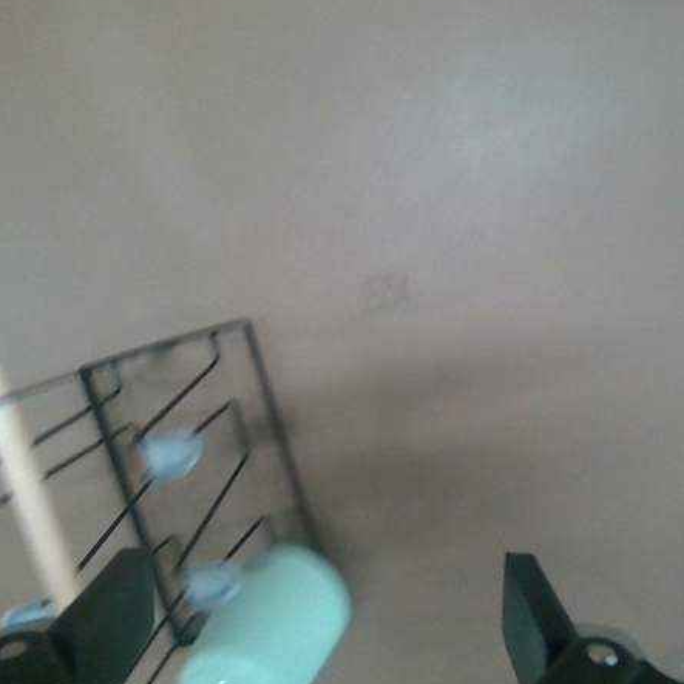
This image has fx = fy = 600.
I need to line up with the holder at (x=169, y=454). How far sideways?

83 millimeters to the left

Along the gripper's pointing direction, how far is the fingertip plane from the holder at (x=169, y=454)?

114 millimeters

